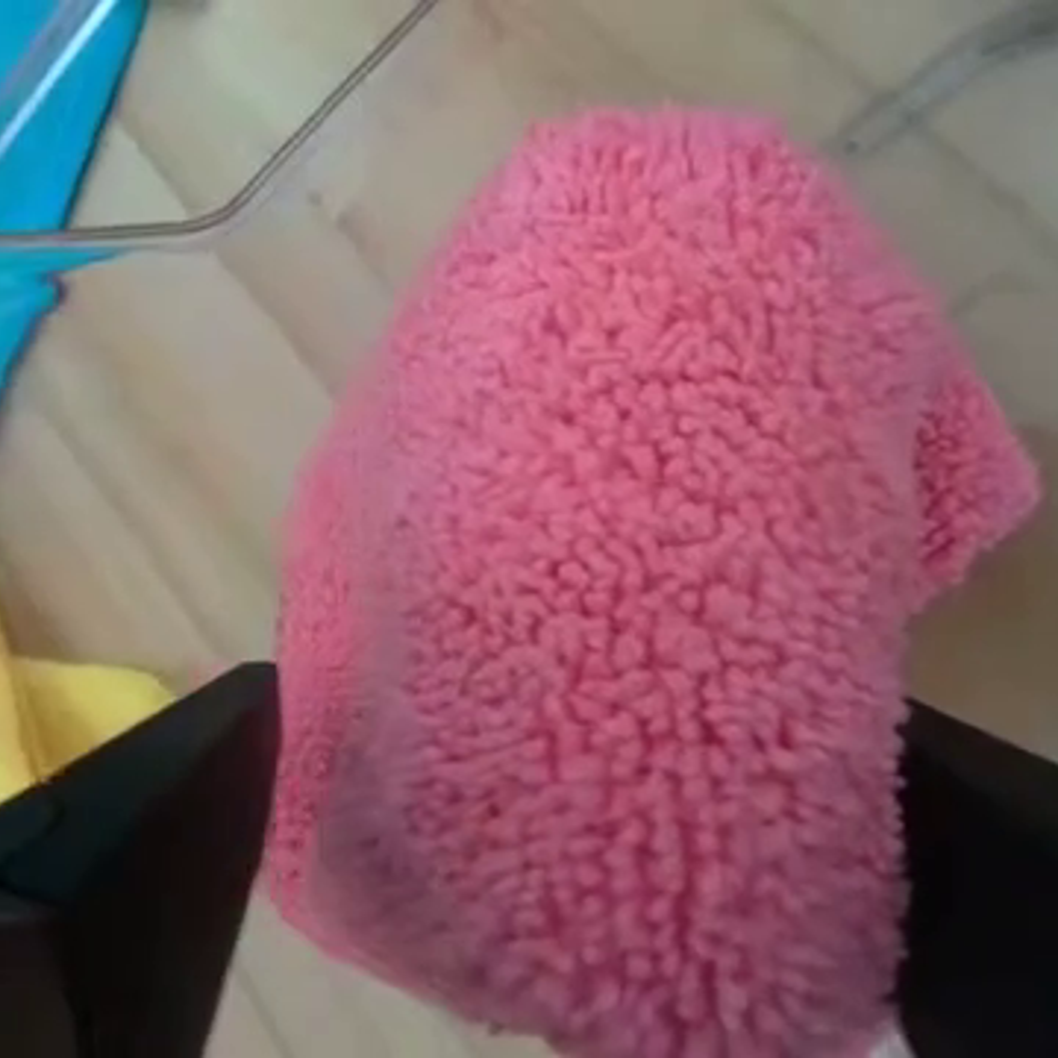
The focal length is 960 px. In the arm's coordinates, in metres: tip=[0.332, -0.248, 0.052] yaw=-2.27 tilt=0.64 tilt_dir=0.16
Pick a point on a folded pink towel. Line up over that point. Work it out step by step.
Folded pink towel: pixel (627, 559)
Going straight down, the gripper lands at: (549, 695)
Gap right in the picture ≈ 0.019 m
Gap up in the picture ≈ 0.015 m
Picture right, in the arm's axes = (cos(yaw), sin(yaw)) = (cos(-2.27), sin(-2.27)) = (-0.644, -0.765)
Picture up, in the arm's axes = (-sin(yaw), cos(yaw)) = (0.765, -0.644)
Move = gap right × picture right + gap up × picture up = 0.019 × (-0.644, -0.765) + 0.015 × (0.765, -0.644) = (-0.001, -0.024) m
New position = tip + move = (0.332, -0.248) + (-0.001, -0.024) = (0.331, -0.272) m
Distance to move = √((-0.001)² + (-0.024)²) = 0.024 m
Lined up before the move (within 0.02 m)? 0.024 ≥ 0.02, so no
